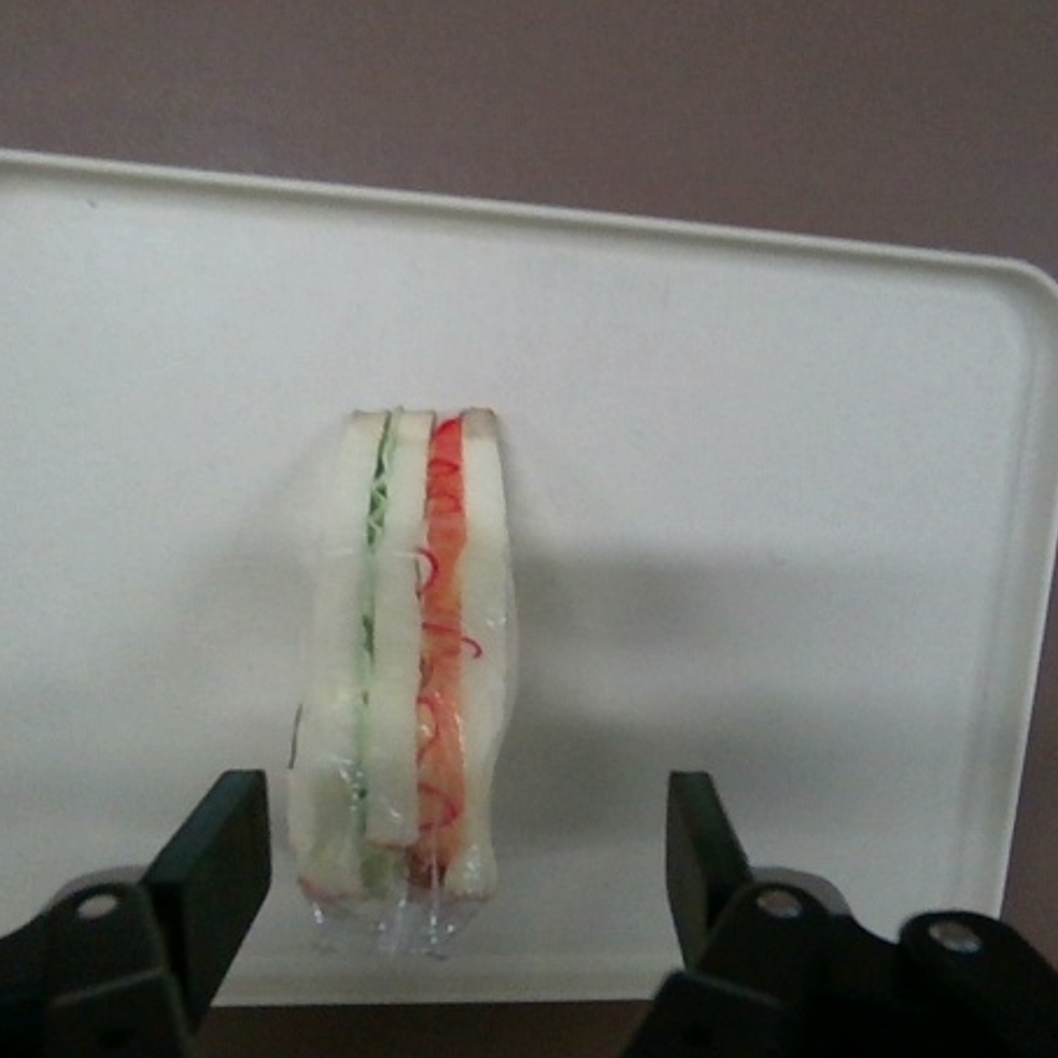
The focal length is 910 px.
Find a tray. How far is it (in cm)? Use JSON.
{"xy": [793, 569], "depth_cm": 31.5}
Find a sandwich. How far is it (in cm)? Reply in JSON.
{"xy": [408, 681], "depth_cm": 21.2}
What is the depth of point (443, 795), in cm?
20.7
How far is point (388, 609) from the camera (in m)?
0.220
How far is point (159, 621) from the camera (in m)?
0.288
